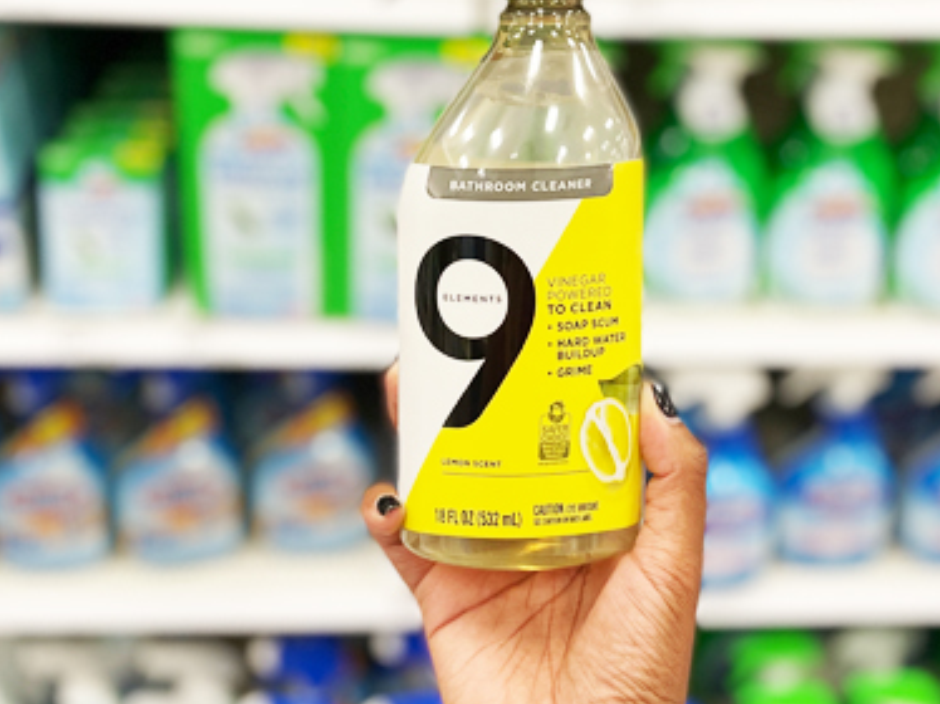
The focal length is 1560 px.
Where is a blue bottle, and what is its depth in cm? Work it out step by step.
Location: (730, 471)
Edge pixels: (720, 370), (740, 582)
Size in pixels = √((740 - 720)² + (582 - 370)²) = 213 px
Physical size ≈ 22.8 cm
Distance from the camera = focal length × physical size / size in pixels = 1560 × 22.8 / 213 = 167.0 cm
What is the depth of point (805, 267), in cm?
162.9
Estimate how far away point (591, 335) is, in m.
0.999
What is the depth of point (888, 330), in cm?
162.2
